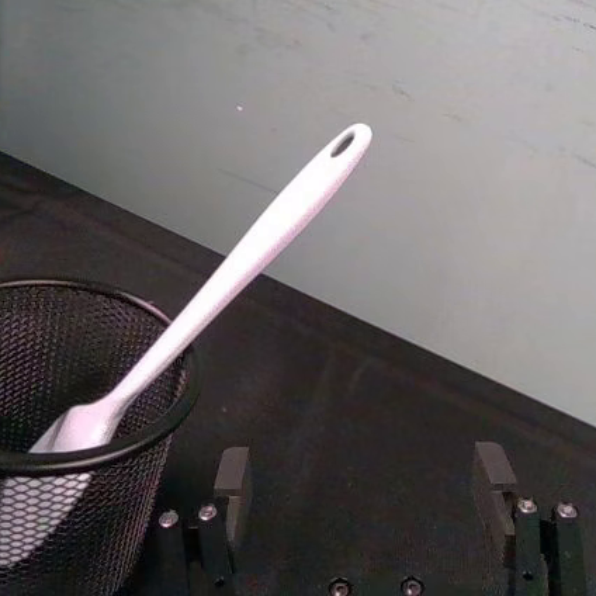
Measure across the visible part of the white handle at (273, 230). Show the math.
Real size: about 12.7 cm
Endpoints: (121, 403), (366, 126)
Size in pixels = sqrt((366 - 121)^2 + (403 - 126)^2) = 370 px
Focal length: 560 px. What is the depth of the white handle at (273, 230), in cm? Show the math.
Depth = focal length * real size / size in pixels = 560 * 12.7 / 370 = 19.2 cm
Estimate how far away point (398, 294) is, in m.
0.76
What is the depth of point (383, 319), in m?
0.78
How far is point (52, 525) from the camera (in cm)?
15.1
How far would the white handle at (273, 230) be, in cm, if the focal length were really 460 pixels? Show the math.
Depth = focal length * real size / size in pixels = 460 * 12.7 / 370 = 15.8 cm
